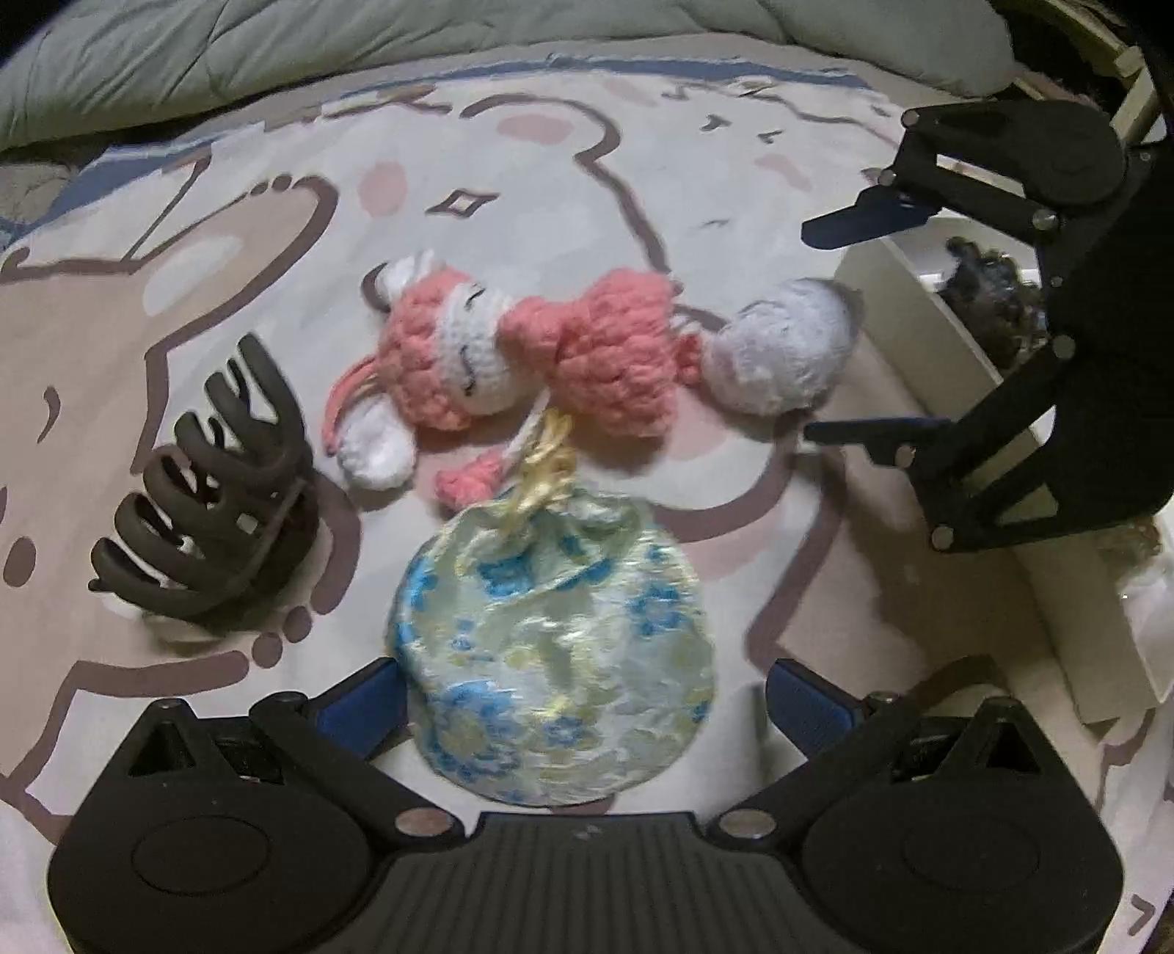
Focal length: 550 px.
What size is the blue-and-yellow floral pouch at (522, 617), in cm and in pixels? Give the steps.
True size ≈ 9.1 cm
Endpoints: (440, 530), (664, 770)
Size in the image = √((664 - 440)² + (770 - 530)²) = 328 px
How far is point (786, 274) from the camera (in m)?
0.25
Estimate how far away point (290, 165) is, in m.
0.23
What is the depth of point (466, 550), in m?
0.14
